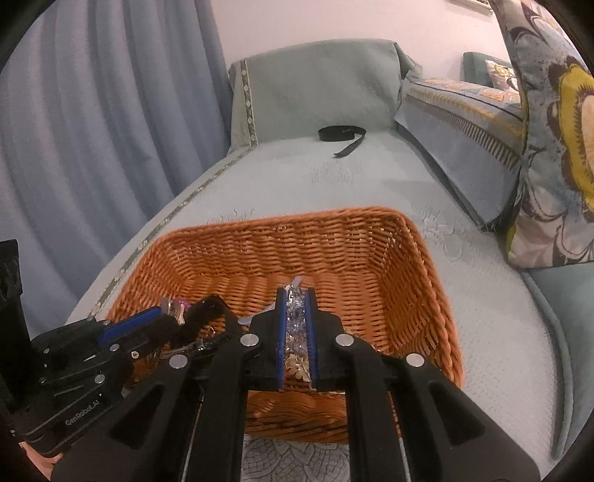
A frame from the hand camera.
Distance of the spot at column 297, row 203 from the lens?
400 mm
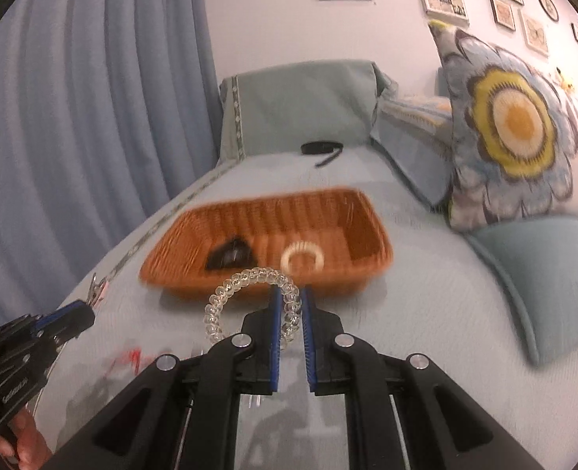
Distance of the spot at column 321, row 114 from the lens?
1031 mm
